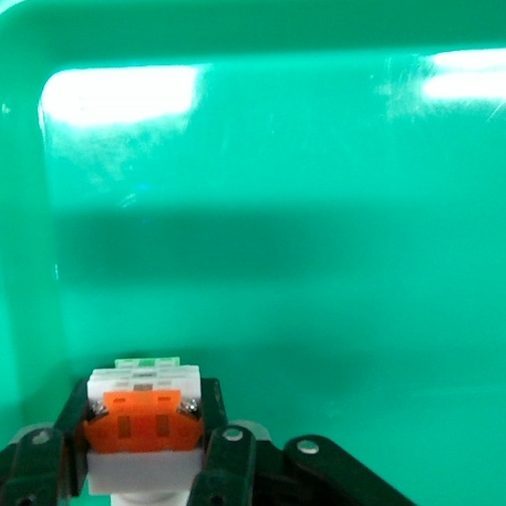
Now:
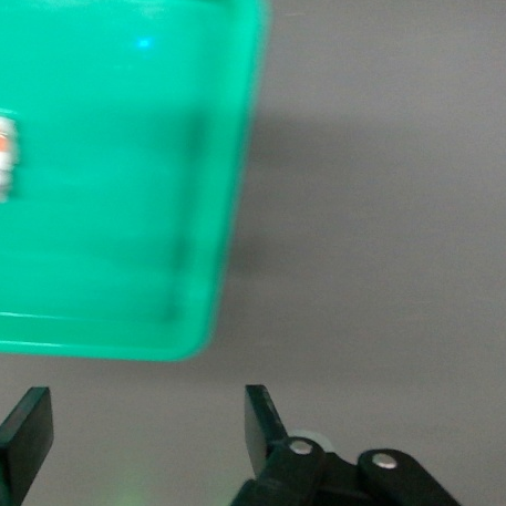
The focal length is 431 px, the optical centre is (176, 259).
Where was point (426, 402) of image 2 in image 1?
out of view
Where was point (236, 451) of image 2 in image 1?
out of view
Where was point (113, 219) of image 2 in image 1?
[418, 469]
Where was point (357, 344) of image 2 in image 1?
out of view
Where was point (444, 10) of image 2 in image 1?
out of view
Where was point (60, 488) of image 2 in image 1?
out of view
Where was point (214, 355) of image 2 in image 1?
out of view
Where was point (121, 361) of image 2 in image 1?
out of view
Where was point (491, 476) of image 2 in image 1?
out of view
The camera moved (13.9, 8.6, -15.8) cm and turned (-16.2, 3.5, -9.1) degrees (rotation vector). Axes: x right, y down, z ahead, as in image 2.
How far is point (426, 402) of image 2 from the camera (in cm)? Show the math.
In image 1: out of view, so can't triangulate
Estimated depth ≈ 50.7 cm
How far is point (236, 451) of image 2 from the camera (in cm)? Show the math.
In image 1: out of view, so can't triangulate
Estimated depth ≈ 53.3 cm
